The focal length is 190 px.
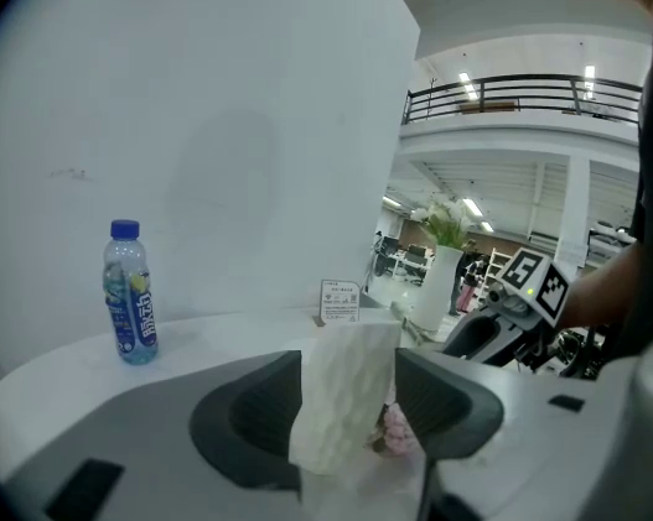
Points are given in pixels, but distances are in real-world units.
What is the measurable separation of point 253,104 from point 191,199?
240 mm

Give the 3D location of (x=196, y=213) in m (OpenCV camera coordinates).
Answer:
(-0.266, -0.093, 0.340)

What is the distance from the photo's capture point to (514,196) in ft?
7.904

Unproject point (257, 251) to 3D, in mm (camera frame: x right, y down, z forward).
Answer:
(-165, -20, 435)

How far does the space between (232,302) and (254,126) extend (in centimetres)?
40.4

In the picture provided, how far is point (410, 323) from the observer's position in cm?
49.1

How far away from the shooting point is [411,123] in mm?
2330

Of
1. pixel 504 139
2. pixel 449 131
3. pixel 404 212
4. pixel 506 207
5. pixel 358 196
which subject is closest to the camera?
pixel 358 196

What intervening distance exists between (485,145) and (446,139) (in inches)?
22.15

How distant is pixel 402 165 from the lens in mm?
3094

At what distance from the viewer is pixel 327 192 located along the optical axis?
1.614 ft

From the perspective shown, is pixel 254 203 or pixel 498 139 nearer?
pixel 254 203

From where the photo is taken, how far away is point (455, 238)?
1.426ft

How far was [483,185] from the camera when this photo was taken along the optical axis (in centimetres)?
270.3

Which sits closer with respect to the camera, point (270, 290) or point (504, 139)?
point (270, 290)

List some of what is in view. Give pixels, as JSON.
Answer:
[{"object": "vase", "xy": [345, 391]}]

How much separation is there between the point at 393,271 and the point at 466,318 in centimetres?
496.6

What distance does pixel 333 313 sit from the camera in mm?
481
